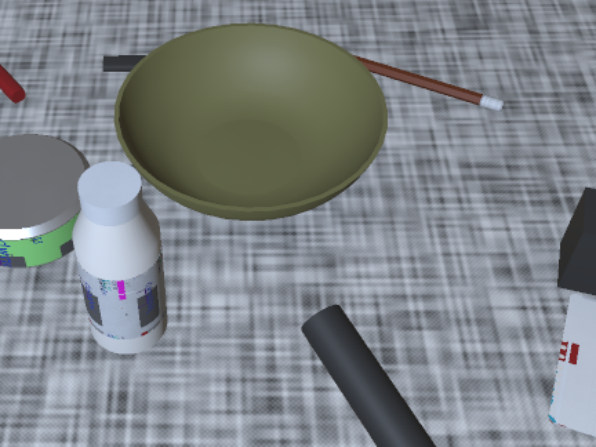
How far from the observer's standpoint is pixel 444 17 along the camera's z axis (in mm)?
699

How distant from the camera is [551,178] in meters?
0.597

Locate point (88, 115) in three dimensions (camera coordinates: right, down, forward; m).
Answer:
(-0.143, -0.074, 0.611)

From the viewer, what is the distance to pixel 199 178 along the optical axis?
574mm

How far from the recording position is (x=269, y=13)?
0.693 m

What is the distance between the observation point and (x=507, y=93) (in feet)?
2.124

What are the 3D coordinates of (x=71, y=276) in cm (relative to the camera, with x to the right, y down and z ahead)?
(-13.3, 3.1, 52.3)

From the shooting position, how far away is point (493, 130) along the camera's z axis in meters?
0.623

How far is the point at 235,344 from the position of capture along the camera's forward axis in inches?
19.77

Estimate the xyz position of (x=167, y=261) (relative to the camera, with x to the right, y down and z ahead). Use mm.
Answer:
(-77, 23, 535)

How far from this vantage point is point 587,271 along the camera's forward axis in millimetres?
526

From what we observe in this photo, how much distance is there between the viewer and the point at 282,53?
61.5cm

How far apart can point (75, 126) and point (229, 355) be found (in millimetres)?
208
